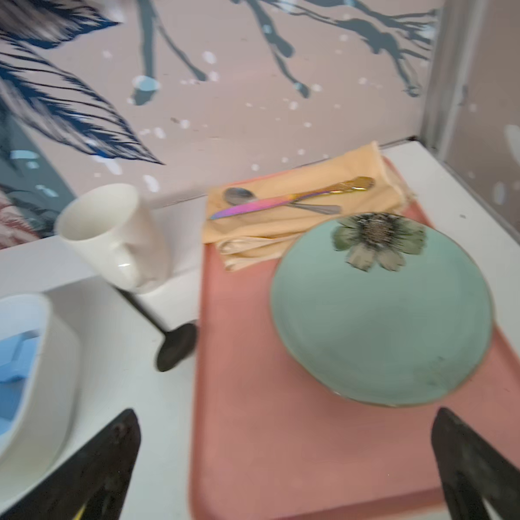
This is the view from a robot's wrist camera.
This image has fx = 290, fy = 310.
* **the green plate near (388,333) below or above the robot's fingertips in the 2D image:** above
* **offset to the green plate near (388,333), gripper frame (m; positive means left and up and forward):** (-0.091, -0.088, 0.147)
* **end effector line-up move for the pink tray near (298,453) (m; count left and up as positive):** (-0.008, -0.139)
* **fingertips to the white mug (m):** 0.230
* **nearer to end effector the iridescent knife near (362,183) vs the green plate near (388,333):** green plate
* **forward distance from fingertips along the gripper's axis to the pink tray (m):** 0.075
